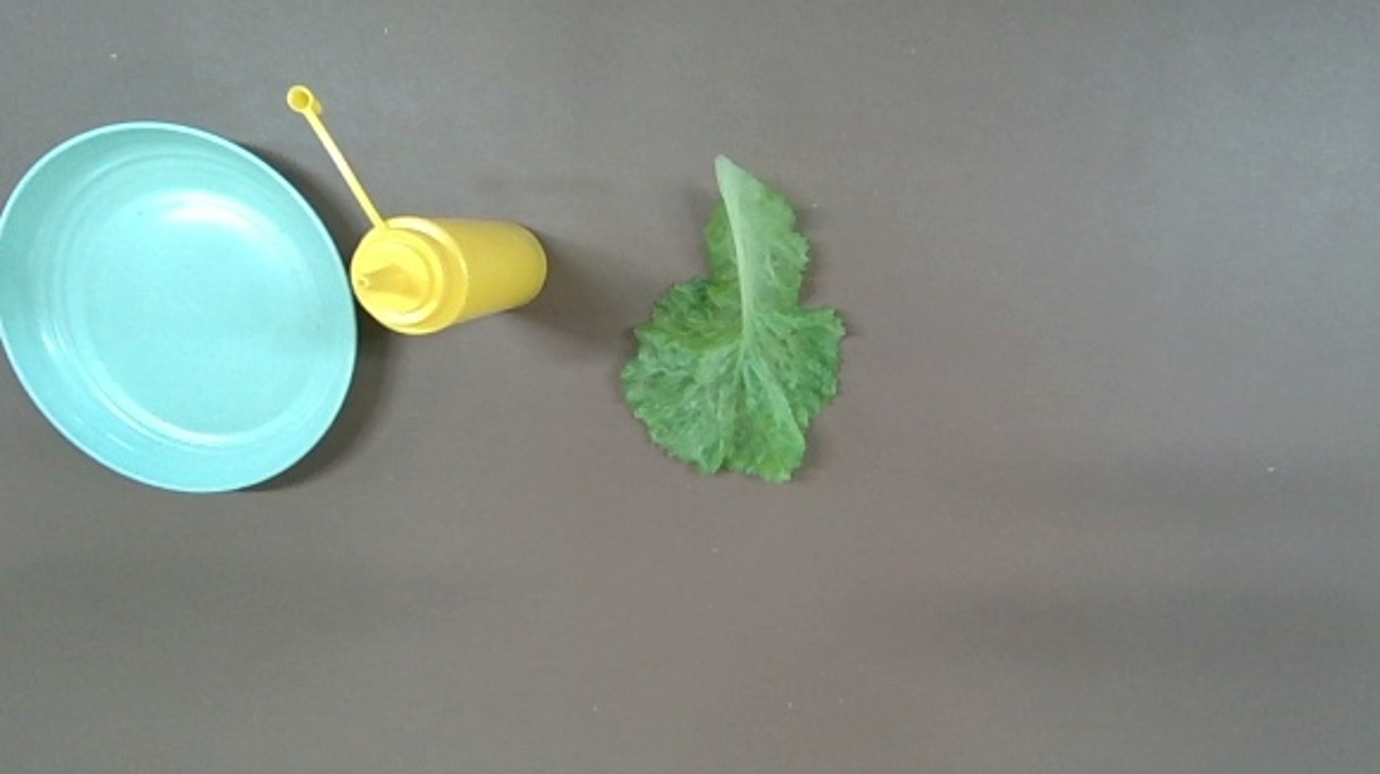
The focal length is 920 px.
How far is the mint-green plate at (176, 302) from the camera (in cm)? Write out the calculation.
Actual size ~ 19.8 cm
Edge pixels: (178, 127), (178, 490)
Size in the image = 490 - 127 = 363 px
Depth = focal length * actual size / size in the image = 920 * 19.8 / 363 = 50.2 cm
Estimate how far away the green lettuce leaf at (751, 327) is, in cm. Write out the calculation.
Actual size ~ 14.0 cm
Edge pixels: (687, 460), (797, 234)
Size in the image = sqrt((797 - 687)**2 + (460 - 234)**2) = 251 px
Depth = focal length * actual size / size in the image = 920 * 14.0 / 251 = 51.3 cm
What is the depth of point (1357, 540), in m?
0.536
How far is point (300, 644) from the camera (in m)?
0.569
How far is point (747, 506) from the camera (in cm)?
54.0
